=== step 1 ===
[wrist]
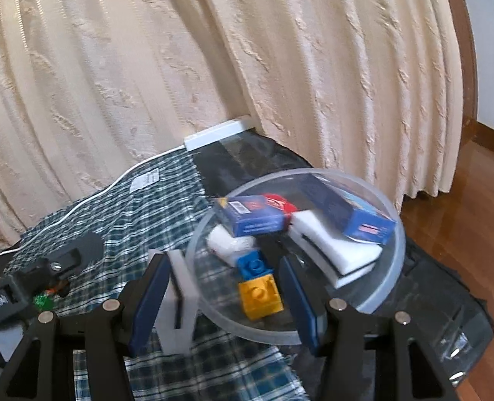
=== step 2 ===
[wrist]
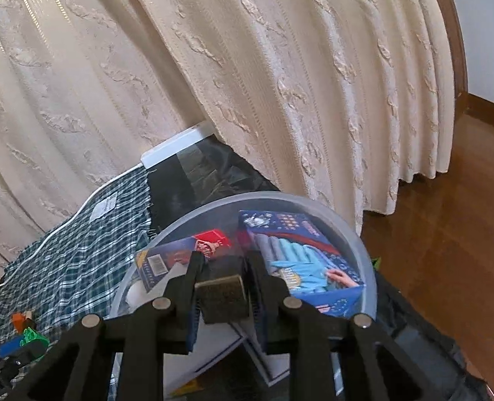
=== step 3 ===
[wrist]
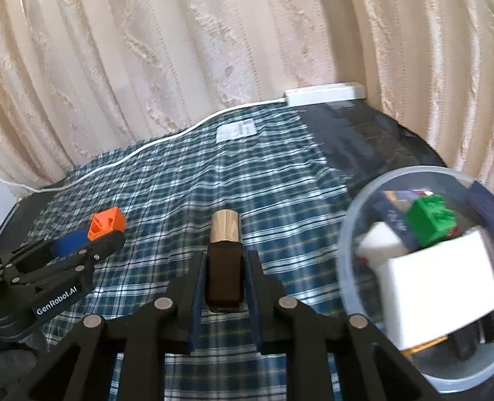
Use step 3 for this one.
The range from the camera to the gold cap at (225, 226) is 132 millimeters.
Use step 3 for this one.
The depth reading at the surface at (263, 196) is 289 millimeters.
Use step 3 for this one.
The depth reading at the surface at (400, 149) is 290 millimeters.
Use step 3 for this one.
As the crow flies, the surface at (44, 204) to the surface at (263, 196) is 594 millimeters.
